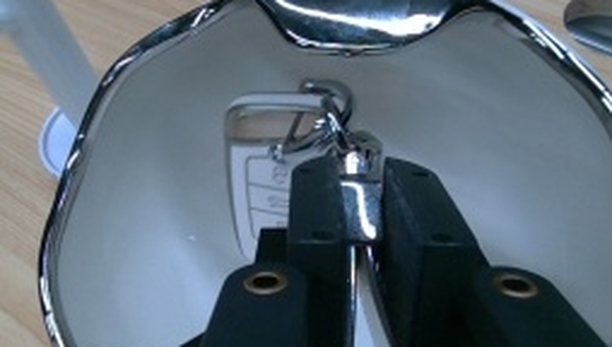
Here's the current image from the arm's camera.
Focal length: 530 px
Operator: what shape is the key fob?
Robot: rounded rectangle
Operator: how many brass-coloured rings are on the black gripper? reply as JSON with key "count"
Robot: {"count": 2}
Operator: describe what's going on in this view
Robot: A black gripper is reaching into a white bowl with a wavy chrome rim, with a shiny metal fitting between its fingers. A pale key fob with a metal clip and ring lies in the bowl. The bowl sits on a light wood-look surface.
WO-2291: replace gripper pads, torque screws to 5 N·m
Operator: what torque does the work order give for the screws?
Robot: 5 N·m
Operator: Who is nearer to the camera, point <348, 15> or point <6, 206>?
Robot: point <348, 15>
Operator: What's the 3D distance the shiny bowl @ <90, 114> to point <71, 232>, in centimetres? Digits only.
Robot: 2.9
